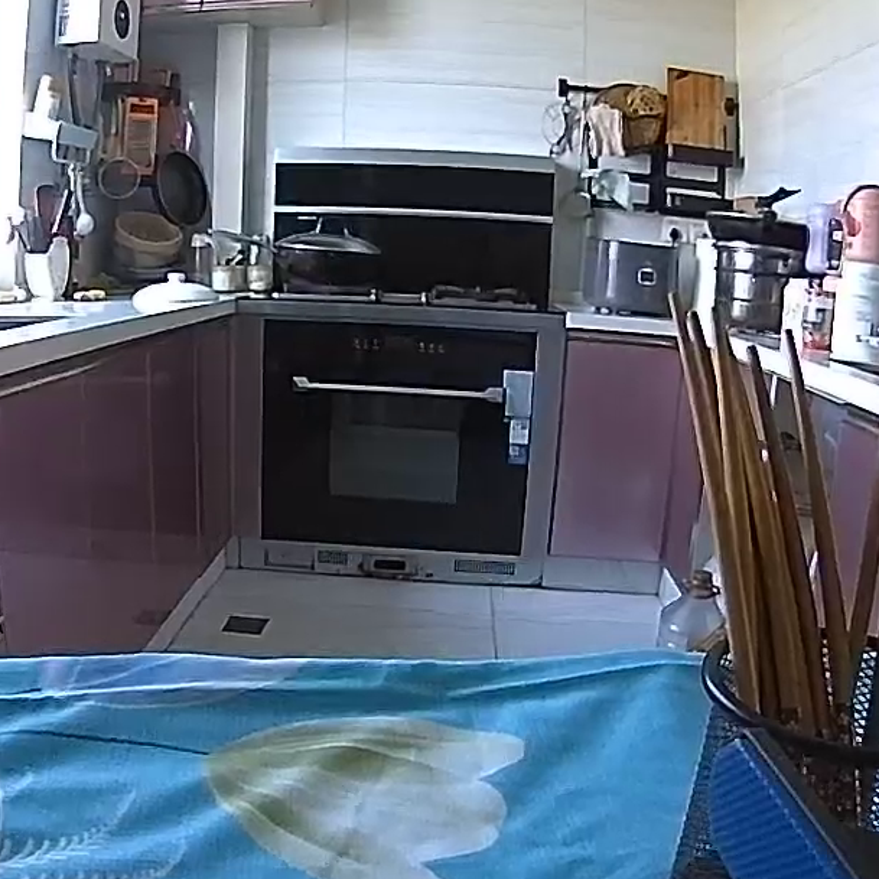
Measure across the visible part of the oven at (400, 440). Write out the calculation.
Actual span: about 86.5 cm
Opposite edges: (248, 433), (556, 449)
Span in pixels = sqrt((556 - 248)^2 + (449 - 433)^2) = 308 px
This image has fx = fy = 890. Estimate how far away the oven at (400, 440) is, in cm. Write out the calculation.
Distance = focal length * actual span / span in pixels = 890 * 86.5 / 308 = 250.0 cm
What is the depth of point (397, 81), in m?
2.730
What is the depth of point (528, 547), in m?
2.508
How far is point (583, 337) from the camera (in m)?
2.320
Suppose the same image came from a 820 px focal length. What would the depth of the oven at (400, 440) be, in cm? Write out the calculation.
Distance = focal length * actual span / span in pixels = 820 * 86.5 / 308 = 230.3 cm
